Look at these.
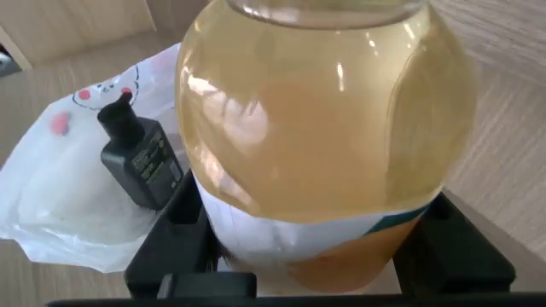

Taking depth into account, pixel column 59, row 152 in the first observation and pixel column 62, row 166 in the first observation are 0.016 m apart.
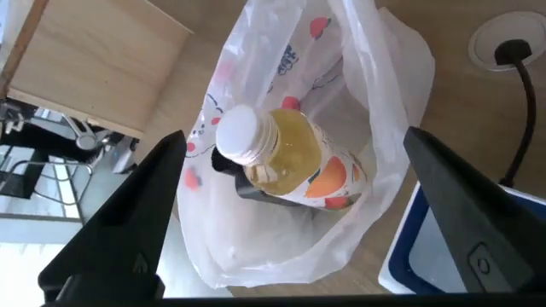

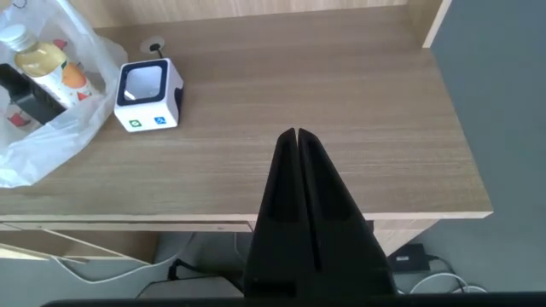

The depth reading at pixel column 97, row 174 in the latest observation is 0.471 m.
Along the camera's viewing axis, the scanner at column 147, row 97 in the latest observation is 0.479 m out.
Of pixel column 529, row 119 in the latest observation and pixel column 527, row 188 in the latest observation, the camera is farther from pixel column 529, row 119 in the latest observation.
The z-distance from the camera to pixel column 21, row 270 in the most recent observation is 1.088 m.
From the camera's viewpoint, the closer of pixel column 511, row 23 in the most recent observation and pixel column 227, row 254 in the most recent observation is pixel column 227, row 254 in the most recent observation.
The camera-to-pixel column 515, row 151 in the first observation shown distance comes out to 0.258 m.
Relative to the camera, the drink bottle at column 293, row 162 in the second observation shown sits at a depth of 0.208 m.
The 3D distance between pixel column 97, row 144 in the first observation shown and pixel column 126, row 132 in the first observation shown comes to 0.100 m.
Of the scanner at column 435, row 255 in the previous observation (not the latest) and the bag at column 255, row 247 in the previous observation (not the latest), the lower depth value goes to the scanner.
